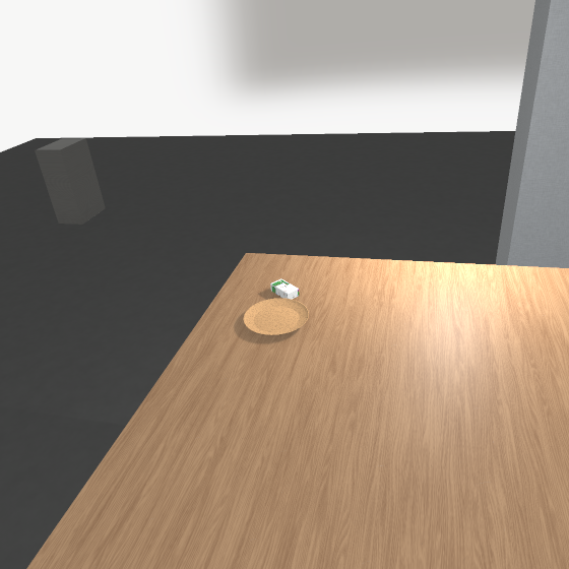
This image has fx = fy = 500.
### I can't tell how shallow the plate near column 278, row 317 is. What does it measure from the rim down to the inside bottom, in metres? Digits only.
0.01

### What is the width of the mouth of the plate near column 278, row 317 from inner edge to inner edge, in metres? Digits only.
0.15

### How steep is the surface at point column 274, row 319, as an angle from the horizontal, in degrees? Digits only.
0

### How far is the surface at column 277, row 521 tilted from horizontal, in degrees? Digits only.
0

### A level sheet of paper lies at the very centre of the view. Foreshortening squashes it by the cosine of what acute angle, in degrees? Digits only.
60

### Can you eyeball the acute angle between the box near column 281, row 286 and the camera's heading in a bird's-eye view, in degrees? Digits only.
35

